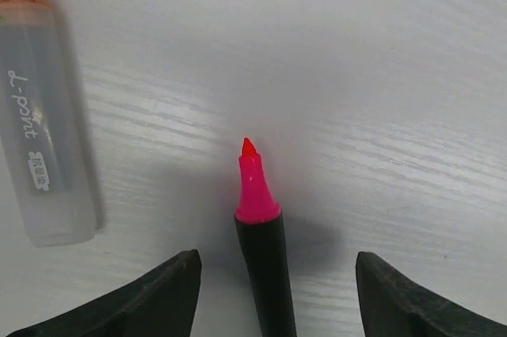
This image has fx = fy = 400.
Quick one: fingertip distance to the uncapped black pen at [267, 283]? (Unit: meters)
About 0.010m

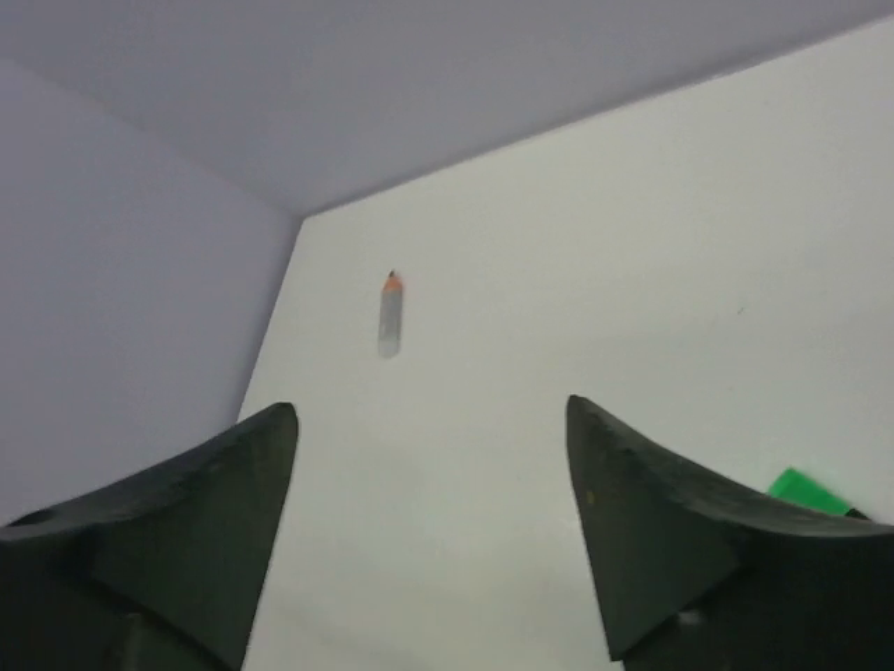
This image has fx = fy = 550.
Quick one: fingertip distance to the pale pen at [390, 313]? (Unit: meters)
About 0.449m

